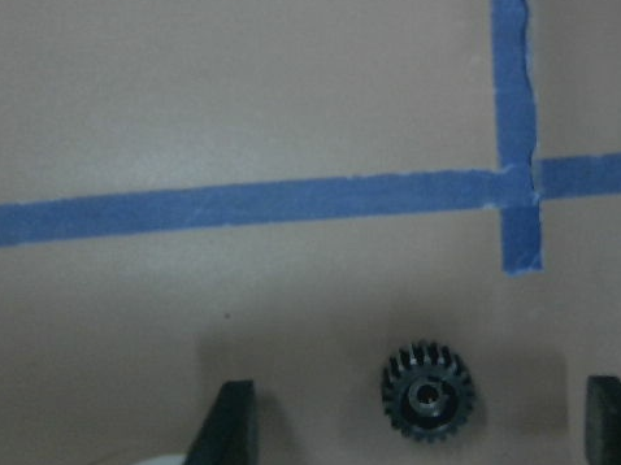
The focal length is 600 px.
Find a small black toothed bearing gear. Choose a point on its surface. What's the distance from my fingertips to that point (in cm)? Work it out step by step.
Where the fingertips would meet: at (417, 396), depth ≈ 16.0 cm
Small black toothed bearing gear: at (426, 382), depth ≈ 14.5 cm
Ahead = object depth − fingertip depth = 14.5 − 16.0 = -1.5 cm
Right of the fingertips ≈ 0.1 cm
Down from the fingertips ≈ -0.9 cm
Distance = √(ahead² + right² + down²) = √((-1.5)² + 0.1² + (-0.9)²) = 1.8 cm
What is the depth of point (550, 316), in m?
0.150
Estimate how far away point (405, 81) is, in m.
0.144
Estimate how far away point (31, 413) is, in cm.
15.0
